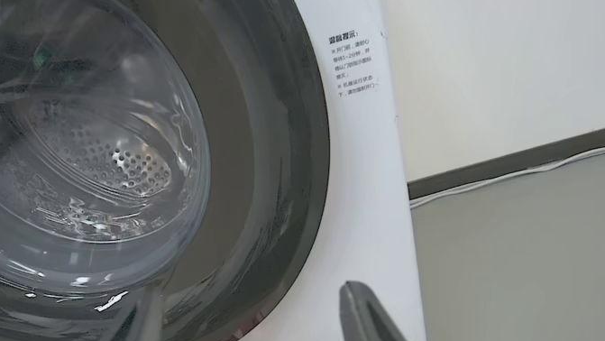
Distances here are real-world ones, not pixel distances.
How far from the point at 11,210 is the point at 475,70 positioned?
2.742 ft

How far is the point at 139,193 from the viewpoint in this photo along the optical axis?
1.510ft

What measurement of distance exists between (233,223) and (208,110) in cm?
10.2

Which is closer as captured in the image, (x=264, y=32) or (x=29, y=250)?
(x=264, y=32)

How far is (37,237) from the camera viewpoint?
1.489 ft

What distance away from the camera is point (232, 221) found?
0.397 m

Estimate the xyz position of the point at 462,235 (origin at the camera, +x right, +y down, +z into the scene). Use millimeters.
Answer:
(303, 126, 875)

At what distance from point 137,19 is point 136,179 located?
0.163 meters

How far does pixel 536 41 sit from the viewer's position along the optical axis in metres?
0.917

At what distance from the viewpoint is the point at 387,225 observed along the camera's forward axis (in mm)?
432

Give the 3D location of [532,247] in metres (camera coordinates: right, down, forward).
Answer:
(0.386, 0.132, 0.785)

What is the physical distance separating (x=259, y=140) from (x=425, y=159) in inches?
28.19

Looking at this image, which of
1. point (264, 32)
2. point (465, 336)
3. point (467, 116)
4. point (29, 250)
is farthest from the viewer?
point (467, 116)

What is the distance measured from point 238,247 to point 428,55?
2.151ft

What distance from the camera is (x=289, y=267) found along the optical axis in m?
0.401

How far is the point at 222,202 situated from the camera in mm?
392

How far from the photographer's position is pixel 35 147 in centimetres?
43.9

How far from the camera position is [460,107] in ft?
3.170

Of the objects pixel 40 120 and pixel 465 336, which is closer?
pixel 40 120

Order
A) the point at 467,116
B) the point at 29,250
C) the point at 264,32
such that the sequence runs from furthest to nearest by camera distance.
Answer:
the point at 467,116
the point at 29,250
the point at 264,32

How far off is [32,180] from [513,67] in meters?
0.860

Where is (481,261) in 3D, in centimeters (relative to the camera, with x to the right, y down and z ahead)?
(30.9, 15.8, 79.3)

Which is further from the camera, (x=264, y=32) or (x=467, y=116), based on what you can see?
(x=467, y=116)
